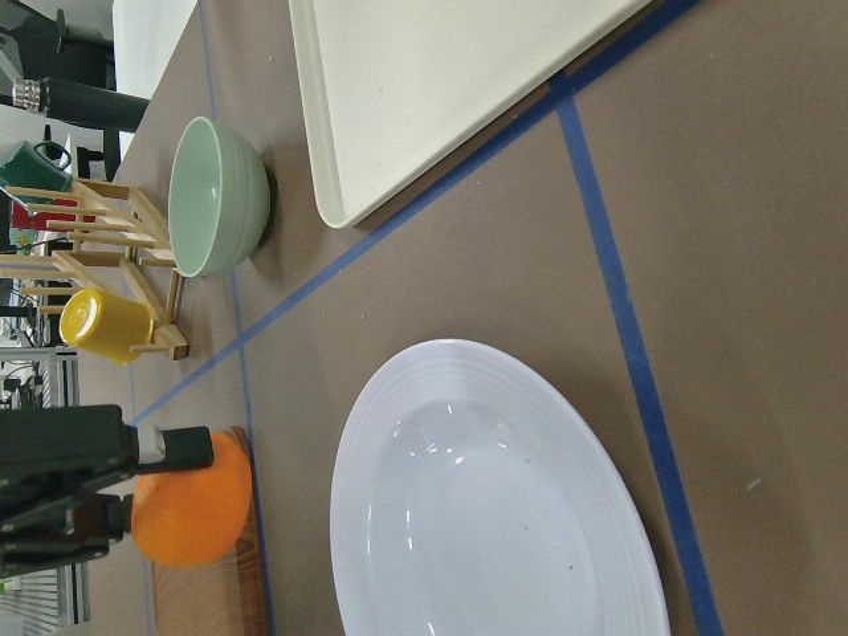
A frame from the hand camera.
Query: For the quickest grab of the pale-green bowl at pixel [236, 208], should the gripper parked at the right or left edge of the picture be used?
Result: left
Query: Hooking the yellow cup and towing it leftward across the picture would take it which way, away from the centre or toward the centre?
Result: away from the centre
